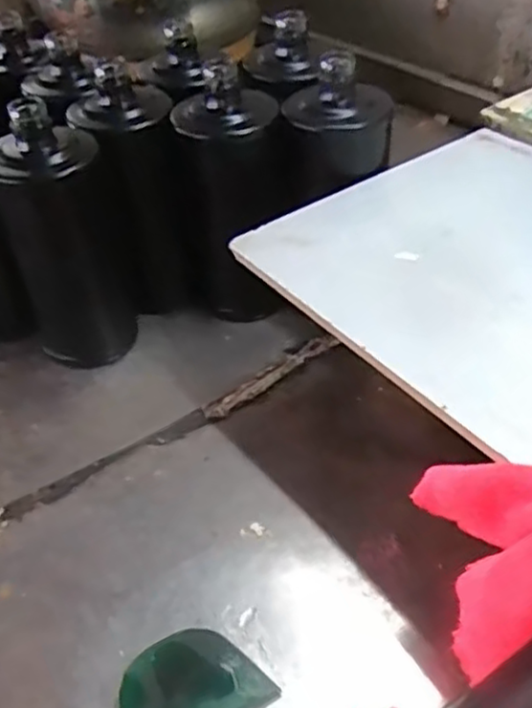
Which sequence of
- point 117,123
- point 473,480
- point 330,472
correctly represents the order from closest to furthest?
point 473,480 → point 330,472 → point 117,123

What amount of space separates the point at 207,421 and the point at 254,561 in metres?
0.128

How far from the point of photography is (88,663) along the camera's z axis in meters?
0.366

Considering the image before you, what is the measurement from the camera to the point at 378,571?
0.402 metres

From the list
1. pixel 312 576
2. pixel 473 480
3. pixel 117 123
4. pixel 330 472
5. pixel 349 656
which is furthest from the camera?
pixel 117 123

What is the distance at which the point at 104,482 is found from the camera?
46.8 centimetres

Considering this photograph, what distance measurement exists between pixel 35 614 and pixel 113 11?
596 millimetres

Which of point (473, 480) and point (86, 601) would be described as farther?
point (86, 601)

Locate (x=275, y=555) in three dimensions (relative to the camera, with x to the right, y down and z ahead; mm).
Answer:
(5, 121, 413)

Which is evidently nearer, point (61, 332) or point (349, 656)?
point (349, 656)

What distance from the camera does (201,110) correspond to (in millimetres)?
503

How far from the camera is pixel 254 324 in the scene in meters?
0.593

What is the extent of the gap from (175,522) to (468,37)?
0.664 m

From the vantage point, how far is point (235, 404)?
519 mm

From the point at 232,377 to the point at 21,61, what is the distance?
1.079 ft

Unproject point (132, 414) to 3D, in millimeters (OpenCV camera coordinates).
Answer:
(-98, 45, 510)

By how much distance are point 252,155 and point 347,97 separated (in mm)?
78

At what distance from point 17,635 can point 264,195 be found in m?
0.343

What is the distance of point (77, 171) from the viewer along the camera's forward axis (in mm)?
460

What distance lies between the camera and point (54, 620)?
0.386m

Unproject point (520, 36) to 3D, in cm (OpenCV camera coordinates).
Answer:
(26.8, -33.4, 74.6)

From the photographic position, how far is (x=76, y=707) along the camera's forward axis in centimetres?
34.8

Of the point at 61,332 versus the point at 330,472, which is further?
the point at 61,332
